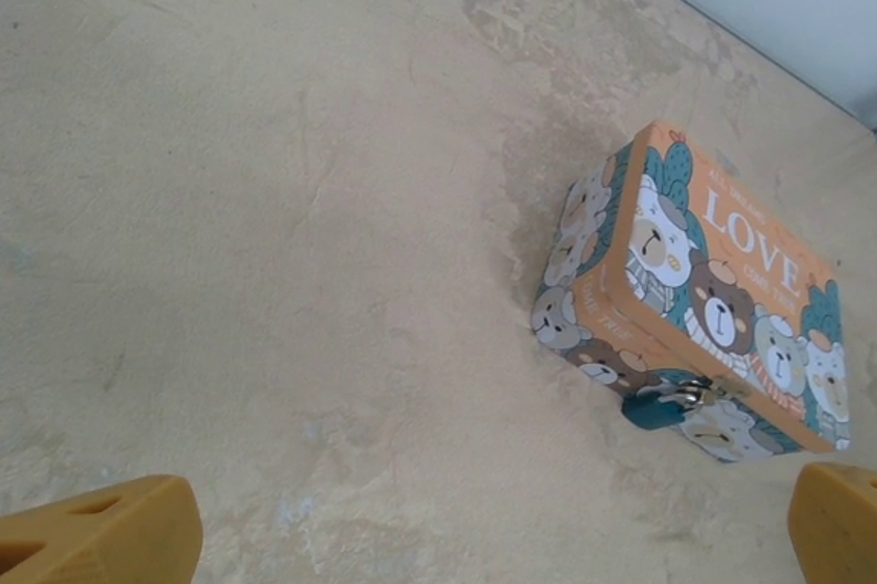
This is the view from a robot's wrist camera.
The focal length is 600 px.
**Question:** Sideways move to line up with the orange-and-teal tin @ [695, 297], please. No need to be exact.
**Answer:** right 10 cm

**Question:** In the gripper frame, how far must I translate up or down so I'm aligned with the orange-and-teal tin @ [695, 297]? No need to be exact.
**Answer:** down 6 cm

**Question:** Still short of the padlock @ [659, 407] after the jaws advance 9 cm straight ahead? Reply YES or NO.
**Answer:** YES

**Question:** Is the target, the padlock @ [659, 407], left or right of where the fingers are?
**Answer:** right

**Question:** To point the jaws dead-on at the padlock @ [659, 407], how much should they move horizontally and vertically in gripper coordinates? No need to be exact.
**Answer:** right 9 cm, then down 13 cm

